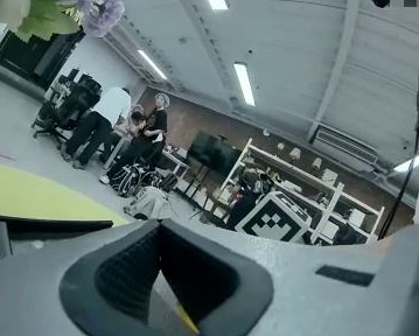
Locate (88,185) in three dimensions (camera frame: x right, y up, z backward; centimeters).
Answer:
(-142.4, -26.1, -180.8)

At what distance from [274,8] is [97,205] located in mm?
2551

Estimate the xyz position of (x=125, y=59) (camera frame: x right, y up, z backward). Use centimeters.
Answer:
(-227.4, 311.6, -400.0)

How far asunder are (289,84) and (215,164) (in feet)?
7.772

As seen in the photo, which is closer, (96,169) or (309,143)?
(96,169)

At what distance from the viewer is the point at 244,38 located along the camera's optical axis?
2.363 metres

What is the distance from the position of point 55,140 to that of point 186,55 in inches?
130.92

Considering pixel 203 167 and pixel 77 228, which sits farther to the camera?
pixel 203 167

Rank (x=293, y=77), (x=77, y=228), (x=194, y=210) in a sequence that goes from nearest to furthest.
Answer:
(x=77, y=228) < (x=293, y=77) < (x=194, y=210)

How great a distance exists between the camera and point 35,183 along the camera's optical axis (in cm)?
25.9

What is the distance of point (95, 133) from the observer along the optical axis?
6.226ft

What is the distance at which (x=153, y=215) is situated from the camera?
1985 mm

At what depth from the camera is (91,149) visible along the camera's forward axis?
1921 millimetres

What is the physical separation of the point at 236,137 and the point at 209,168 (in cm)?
102.7

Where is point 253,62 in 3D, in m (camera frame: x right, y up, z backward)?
(0.873, 1.801, -2.847)

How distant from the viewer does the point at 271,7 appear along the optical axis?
5.320 ft

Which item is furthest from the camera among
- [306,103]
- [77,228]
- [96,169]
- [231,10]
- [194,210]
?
[194,210]

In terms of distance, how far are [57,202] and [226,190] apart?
12.124ft

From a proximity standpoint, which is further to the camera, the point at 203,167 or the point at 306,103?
the point at 203,167

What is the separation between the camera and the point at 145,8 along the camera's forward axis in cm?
233.1

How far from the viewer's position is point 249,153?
409.2cm

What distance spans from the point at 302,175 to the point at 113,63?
17.706ft

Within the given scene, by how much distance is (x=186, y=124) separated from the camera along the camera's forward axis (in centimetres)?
481.1
